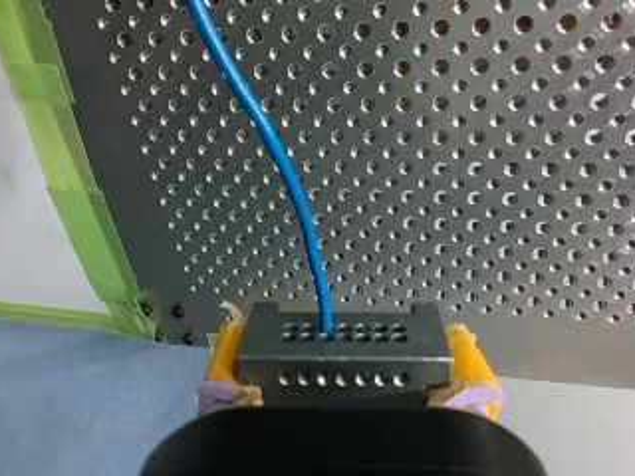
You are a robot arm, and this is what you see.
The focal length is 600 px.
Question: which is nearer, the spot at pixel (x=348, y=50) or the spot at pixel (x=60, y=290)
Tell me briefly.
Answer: That would be the spot at pixel (x=348, y=50).

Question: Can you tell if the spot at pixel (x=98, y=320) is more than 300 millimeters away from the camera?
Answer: yep

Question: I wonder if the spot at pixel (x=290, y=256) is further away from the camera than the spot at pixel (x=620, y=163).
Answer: yep

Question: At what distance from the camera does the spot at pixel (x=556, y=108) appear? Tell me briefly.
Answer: The camera is 314 millimeters from the spot at pixel (x=556, y=108).

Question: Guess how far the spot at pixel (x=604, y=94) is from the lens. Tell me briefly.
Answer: Roughly 303 millimeters.

